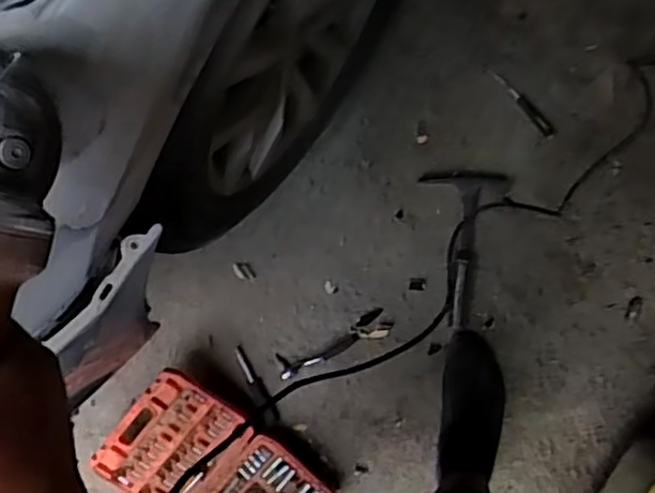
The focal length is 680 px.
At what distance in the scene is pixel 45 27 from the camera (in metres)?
0.40

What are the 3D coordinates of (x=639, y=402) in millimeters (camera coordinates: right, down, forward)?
(533, 266, 1170)

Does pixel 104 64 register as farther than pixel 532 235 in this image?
No

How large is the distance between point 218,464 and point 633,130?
2.926 ft

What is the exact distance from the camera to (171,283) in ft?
4.10

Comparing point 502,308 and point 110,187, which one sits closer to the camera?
point 110,187

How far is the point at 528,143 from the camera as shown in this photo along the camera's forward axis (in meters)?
1.14

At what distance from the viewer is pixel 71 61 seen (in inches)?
16.73

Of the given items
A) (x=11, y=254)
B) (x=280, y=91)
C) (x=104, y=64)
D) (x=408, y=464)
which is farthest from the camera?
(x=408, y=464)

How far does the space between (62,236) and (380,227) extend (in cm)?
74.0

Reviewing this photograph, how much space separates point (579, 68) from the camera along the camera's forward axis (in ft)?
3.69

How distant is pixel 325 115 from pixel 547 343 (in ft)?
1.81

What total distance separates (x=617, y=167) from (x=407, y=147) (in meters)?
0.34

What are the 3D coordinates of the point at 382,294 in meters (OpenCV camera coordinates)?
(0.097, 0.084, 1.211)

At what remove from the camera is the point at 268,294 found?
122.8 centimetres

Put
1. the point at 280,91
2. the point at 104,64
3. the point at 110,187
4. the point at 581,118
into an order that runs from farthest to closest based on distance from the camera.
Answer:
the point at 581,118 → the point at 280,91 → the point at 110,187 → the point at 104,64

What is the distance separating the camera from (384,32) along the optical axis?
3.798ft

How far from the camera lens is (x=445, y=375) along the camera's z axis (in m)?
1.20

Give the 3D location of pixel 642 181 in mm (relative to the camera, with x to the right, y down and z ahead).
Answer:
(510, -105, 1108)

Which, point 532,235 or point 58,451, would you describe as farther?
point 532,235

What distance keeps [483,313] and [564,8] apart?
53.0 cm

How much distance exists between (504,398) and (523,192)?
36.0cm

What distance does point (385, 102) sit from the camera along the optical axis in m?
1.17
